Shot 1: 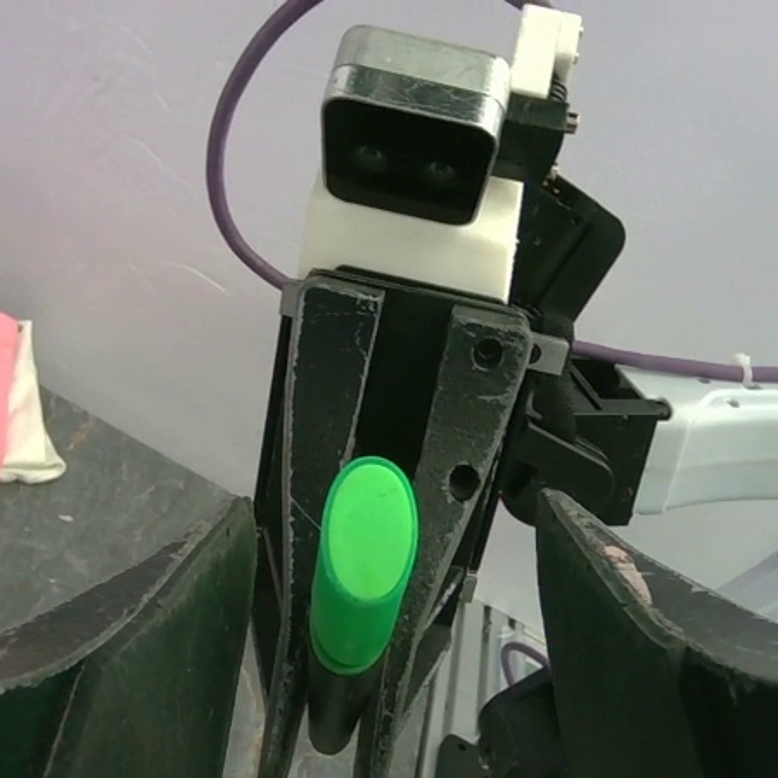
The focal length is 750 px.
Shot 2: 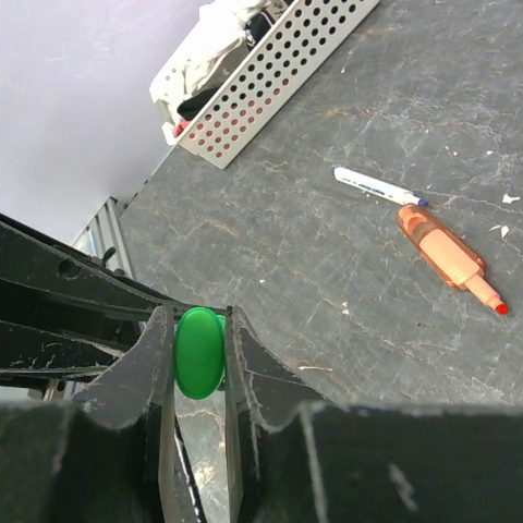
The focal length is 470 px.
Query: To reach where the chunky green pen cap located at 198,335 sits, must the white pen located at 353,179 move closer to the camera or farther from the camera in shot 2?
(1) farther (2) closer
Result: (2) closer
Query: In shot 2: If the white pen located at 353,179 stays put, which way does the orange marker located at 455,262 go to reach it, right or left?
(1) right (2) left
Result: (2) left
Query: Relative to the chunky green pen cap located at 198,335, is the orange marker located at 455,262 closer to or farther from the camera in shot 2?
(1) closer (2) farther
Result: (2) farther
